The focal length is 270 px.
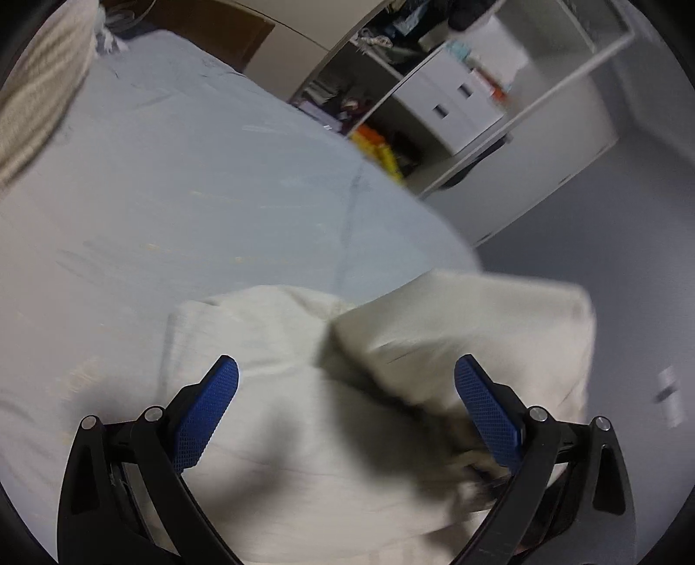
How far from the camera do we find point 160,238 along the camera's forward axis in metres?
0.25

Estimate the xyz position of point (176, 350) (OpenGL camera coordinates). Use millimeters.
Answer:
(-148, -56, -191)

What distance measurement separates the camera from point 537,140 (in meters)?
1.46

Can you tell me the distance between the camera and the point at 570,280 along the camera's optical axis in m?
1.36

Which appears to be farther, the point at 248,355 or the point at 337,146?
the point at 337,146

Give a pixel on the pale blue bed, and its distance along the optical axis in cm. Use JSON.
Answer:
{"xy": [196, 196], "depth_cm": 31.6}

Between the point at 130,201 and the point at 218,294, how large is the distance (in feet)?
0.58

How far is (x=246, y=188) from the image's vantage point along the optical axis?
1.268 feet

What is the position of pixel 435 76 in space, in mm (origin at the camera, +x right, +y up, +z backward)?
(431, 1045, -975)

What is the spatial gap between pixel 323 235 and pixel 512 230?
86.62 inches

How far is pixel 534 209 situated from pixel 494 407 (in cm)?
250.5

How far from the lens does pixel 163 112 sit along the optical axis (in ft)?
1.09

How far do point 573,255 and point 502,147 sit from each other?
3.157ft

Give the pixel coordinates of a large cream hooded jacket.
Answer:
(304, 435)

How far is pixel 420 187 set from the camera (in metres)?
1.44

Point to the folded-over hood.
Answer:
[469,322]

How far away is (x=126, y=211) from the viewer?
232 mm

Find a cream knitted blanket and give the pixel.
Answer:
(39, 96)

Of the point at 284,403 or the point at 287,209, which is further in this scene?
the point at 287,209

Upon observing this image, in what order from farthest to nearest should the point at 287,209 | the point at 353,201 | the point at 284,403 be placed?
1. the point at 353,201
2. the point at 287,209
3. the point at 284,403

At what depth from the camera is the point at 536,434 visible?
0.176 ft
